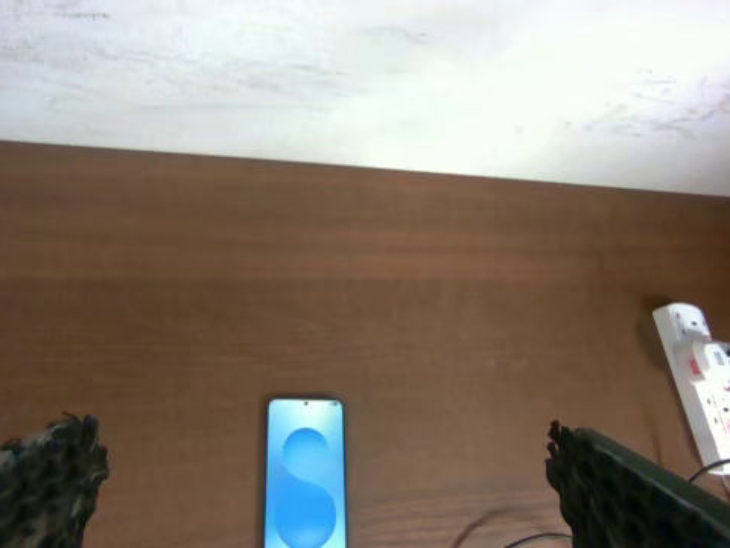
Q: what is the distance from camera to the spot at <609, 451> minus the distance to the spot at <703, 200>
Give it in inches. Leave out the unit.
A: -29.1
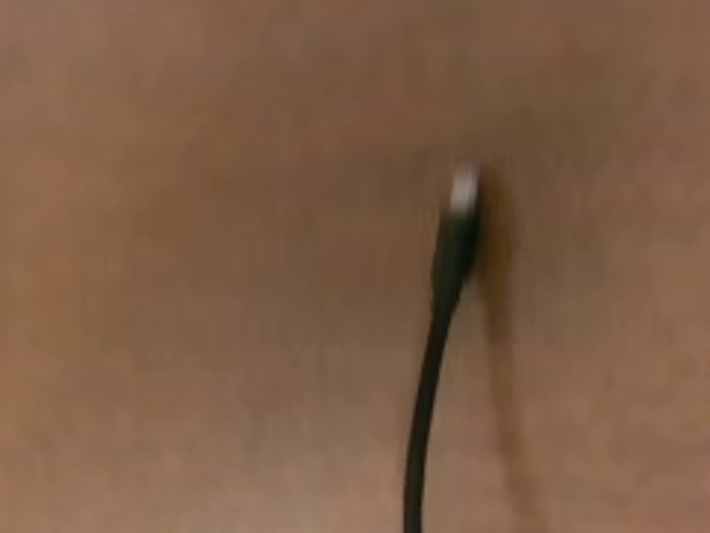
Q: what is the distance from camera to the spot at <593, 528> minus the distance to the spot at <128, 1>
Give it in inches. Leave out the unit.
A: -4.2
